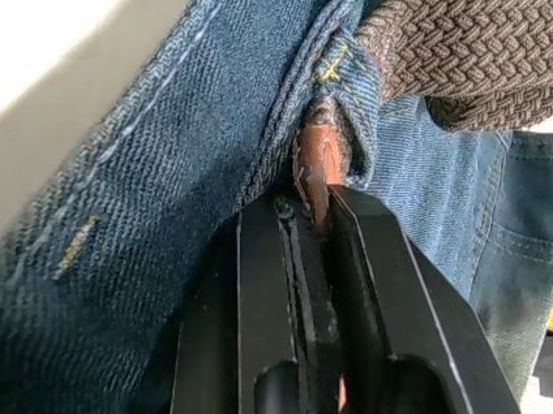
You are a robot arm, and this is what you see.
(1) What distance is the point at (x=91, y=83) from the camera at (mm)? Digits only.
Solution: 80
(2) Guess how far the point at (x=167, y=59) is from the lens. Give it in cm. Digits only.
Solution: 7.5
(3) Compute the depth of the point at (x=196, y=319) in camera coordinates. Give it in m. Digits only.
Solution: 0.064
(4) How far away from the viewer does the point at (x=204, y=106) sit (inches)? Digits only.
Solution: 3.1
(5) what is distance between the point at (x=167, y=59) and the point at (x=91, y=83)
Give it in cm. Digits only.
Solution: 1.4
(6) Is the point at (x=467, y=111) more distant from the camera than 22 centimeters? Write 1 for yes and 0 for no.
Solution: 0
